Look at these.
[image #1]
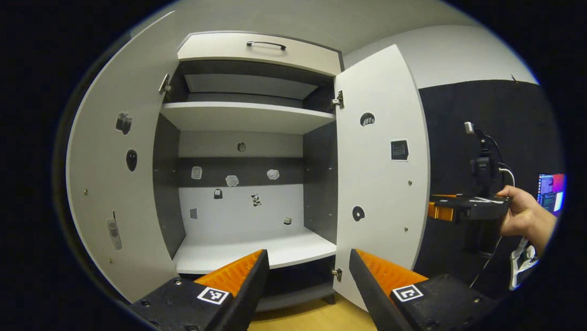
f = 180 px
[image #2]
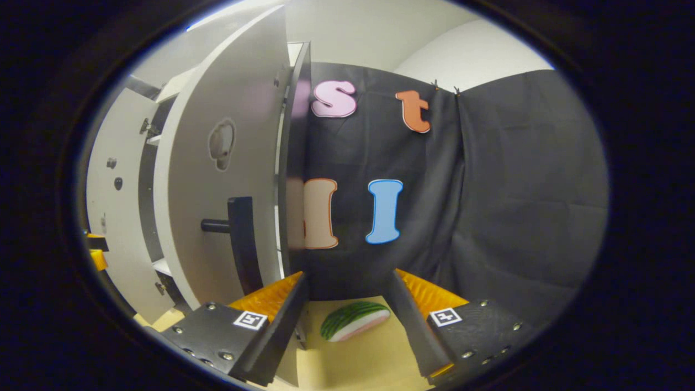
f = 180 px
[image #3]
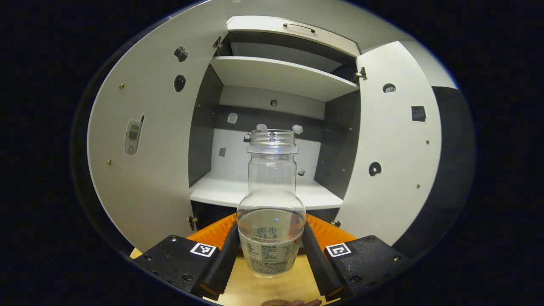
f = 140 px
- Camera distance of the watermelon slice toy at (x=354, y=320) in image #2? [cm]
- 48 cm
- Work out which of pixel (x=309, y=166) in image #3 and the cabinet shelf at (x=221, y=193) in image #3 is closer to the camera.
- the cabinet shelf at (x=221, y=193) in image #3
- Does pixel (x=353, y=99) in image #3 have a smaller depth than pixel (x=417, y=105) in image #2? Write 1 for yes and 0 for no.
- 1
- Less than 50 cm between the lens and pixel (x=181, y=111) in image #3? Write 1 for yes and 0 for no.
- 1
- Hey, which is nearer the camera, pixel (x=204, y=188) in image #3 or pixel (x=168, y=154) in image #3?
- pixel (x=168, y=154) in image #3
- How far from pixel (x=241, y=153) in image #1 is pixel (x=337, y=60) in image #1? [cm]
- 51 cm
